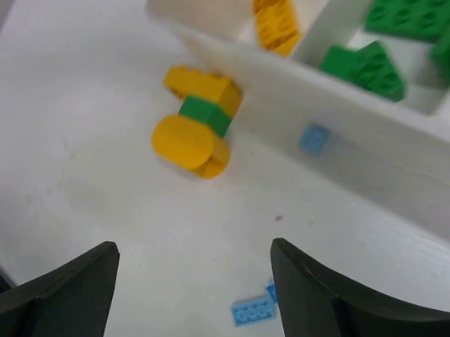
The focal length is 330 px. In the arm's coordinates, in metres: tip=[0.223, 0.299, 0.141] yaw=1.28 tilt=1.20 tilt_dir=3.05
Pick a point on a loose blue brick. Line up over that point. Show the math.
Loose blue brick: at (254, 312)
Where the gripper would land: (272, 268)
Error right in the picture ~ -0.015 m
Error up in the picture ~ -0.032 m
Picture right, in the arm's axes = (cos(yaw), sin(yaw)) = (cos(1.28), sin(1.28)) = (0.287, 0.958)
Picture up, in the arm's axes = (-sin(yaw), cos(yaw)) = (-0.958, 0.287)
Move = error right * picture right + error up * picture up = -0.015 * (0.287, 0.958) + (-0.032) * (-0.958, 0.287) = (0.026, -0.024) m
New position = tip + move = (0.223, 0.299) + (0.026, -0.024) = (0.249, 0.275) m
Distance to move = sqrt(0.026**2 + (-0.024)**2) = 0.035 m
Already lined up (within 0.02 m)? 0.035 >= 0.02, so no
